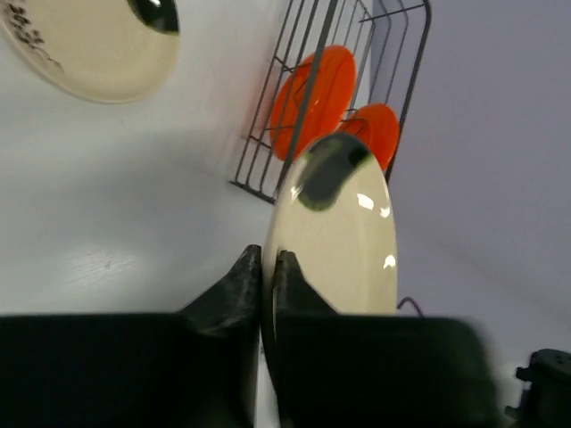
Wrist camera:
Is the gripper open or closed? It looks closed on the rim of a plate.
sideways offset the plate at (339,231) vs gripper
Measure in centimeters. right by 3.7
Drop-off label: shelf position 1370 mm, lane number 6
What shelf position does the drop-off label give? 1370 mm
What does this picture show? A wrist-camera view of a dark gripper at a cream plate, with a wire rack holding orange dishes and another patterned plate on a pale surface.
